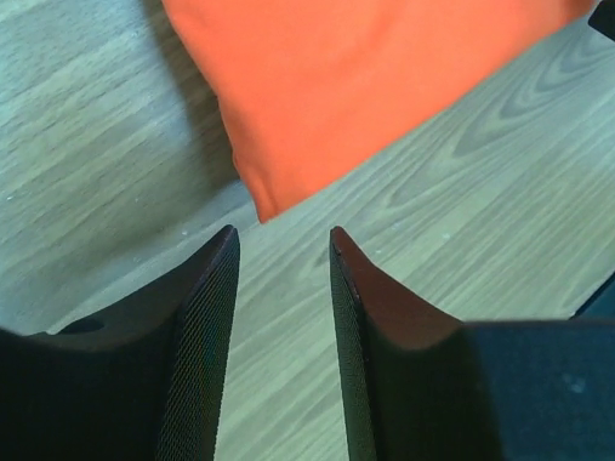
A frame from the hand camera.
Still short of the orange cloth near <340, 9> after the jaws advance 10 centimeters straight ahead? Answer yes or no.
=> No.
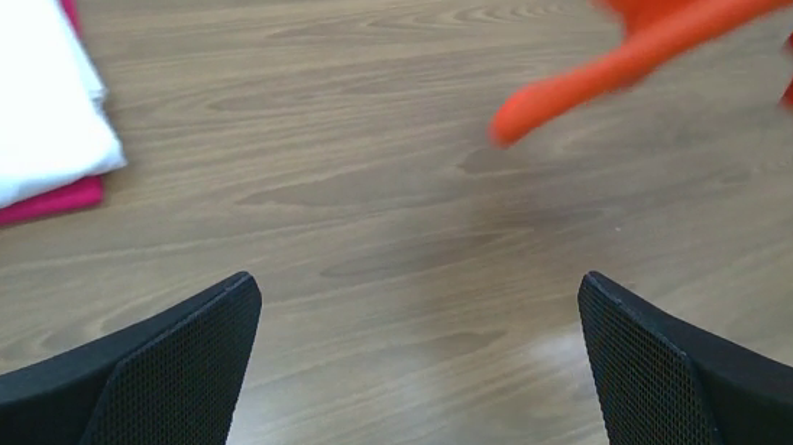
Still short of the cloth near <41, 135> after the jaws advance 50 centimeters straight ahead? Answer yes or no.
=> No.
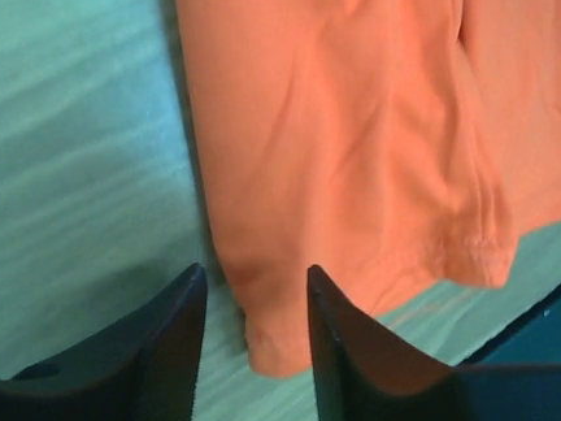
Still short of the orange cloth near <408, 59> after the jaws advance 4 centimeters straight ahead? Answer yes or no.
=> Yes.
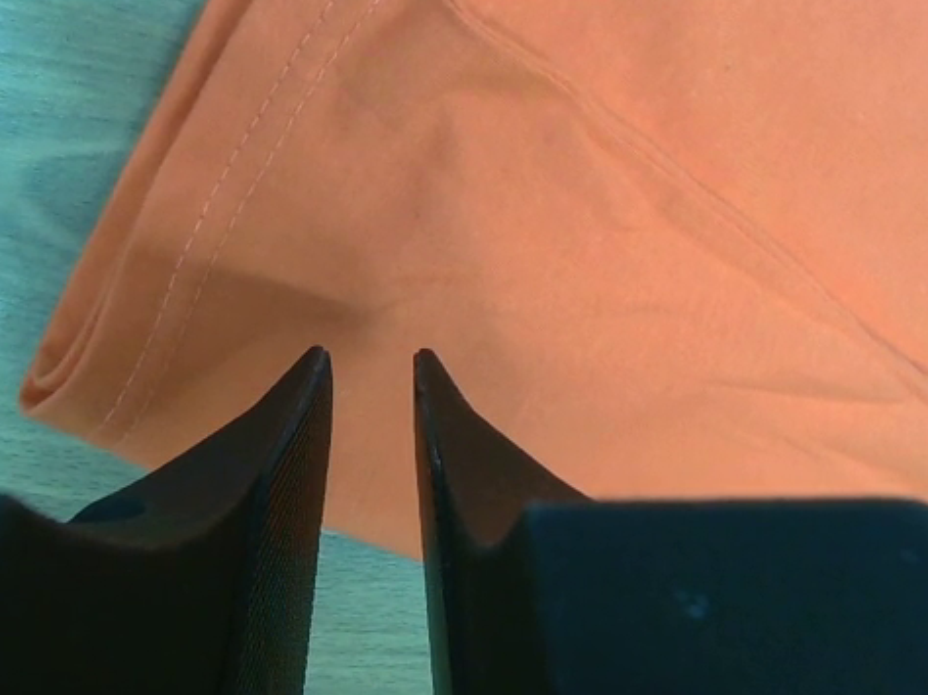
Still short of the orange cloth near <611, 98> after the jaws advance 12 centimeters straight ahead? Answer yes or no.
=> No.
